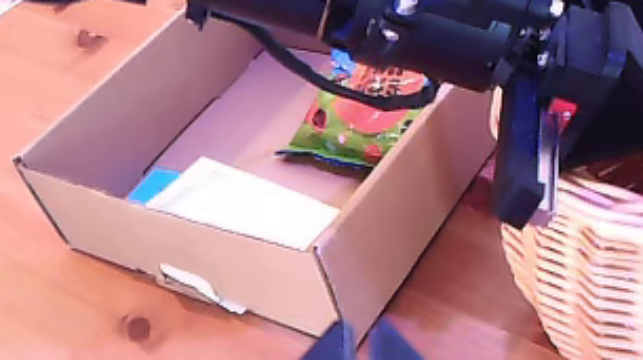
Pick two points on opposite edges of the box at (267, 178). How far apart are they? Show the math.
True size ≈ 21.1 cm
Edge pixels: (59, 121), (439, 225)
Size in pixels = √((439 − 59)² + (225 − 121)²) = 394 px
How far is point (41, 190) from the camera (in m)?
0.501
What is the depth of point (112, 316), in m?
0.491
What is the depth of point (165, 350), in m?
0.466
